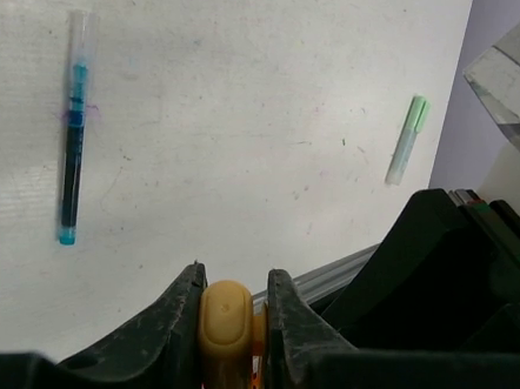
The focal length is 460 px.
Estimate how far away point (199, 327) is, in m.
0.115
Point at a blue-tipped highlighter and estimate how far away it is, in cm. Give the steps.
Position in the image: (82, 21)
Edges: (68, 245), (85, 13)
Span in the image = sqrt((85 - 68)^2 + (245 - 13)^2) = 233 px
Actual span ≈ 14.1 cm
Distance from the camera = focal length * actual span / span in the image = 460 * 14.1 / 233 = 27.8 cm
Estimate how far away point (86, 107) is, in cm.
28.3
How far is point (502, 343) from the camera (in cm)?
12.4
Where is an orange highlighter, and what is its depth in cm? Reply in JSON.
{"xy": [230, 334], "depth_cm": 11.4}
